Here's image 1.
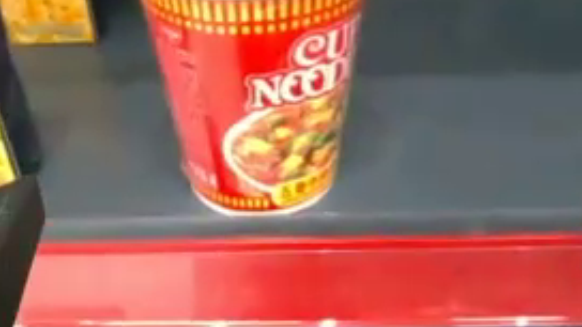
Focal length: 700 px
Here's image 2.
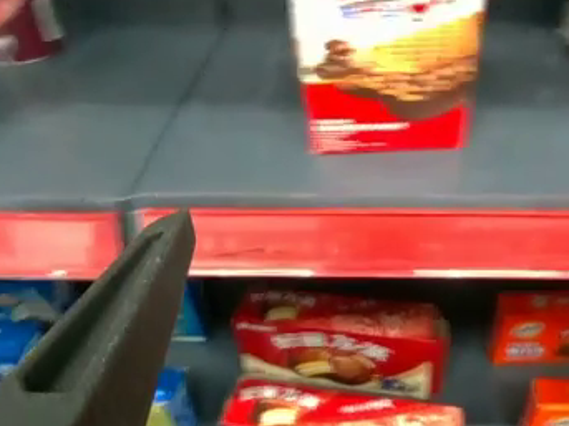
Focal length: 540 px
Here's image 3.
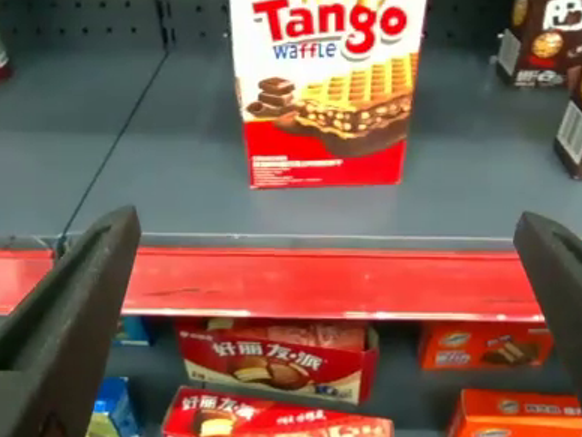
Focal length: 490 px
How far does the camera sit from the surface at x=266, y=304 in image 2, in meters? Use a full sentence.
The camera sees the surface at x=266, y=304 in image 2 at a depth of 0.670 meters.
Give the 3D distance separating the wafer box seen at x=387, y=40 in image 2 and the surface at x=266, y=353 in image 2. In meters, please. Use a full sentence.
The distance separating the wafer box seen at x=387, y=40 in image 2 and the surface at x=266, y=353 in image 2 is roughly 0.466 meters.
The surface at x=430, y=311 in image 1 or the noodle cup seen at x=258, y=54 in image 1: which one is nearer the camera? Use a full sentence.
Of the surface at x=430, y=311 in image 1 and the noodle cup seen at x=258, y=54 in image 1, the lower depth value goes to the noodle cup seen at x=258, y=54 in image 1.
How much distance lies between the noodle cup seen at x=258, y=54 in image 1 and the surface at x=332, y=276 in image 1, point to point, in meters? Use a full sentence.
The distance separating the noodle cup seen at x=258, y=54 in image 1 and the surface at x=332, y=276 in image 1 is roughly 0.093 meters.
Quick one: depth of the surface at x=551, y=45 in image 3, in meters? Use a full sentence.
The range from the camera to the surface at x=551, y=45 in image 3 is 0.418 meters.
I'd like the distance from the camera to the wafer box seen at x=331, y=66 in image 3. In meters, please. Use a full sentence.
The estimated depth of the wafer box seen at x=331, y=66 in image 3 from the camera is 0.295 meters.
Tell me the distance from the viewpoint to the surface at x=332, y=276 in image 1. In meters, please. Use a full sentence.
The image puts the surface at x=332, y=276 in image 1 at a depth of 0.271 meters.
